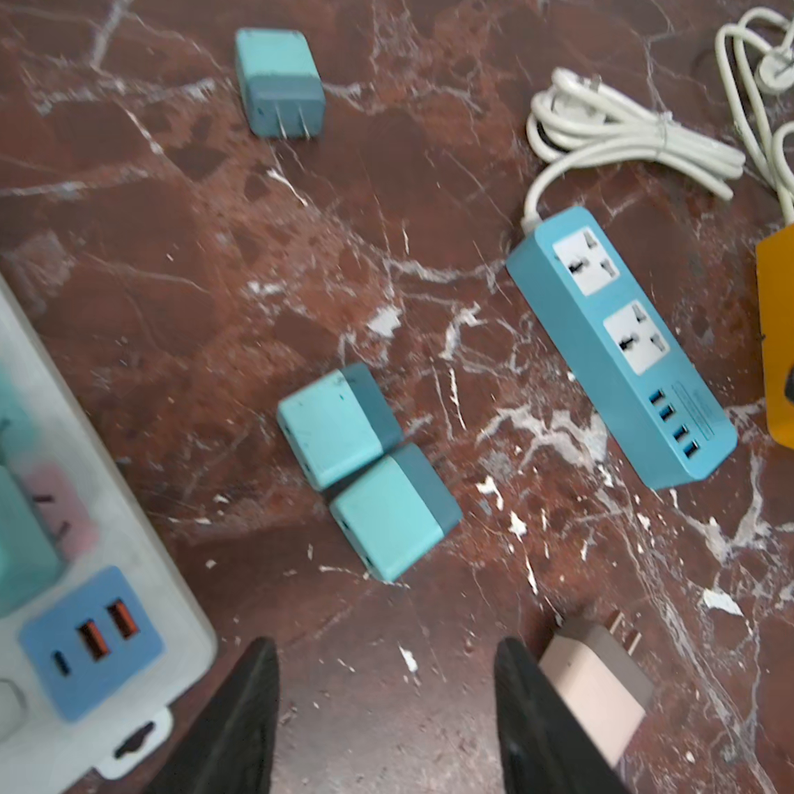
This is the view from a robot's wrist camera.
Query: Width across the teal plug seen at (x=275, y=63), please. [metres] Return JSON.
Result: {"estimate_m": 0.043}
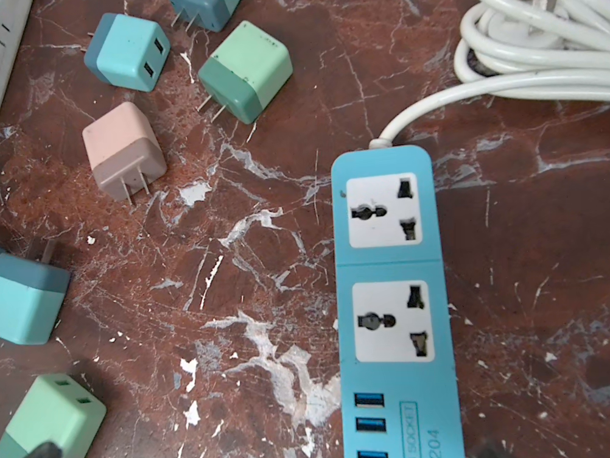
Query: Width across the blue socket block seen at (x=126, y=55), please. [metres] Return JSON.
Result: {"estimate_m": 0.050}
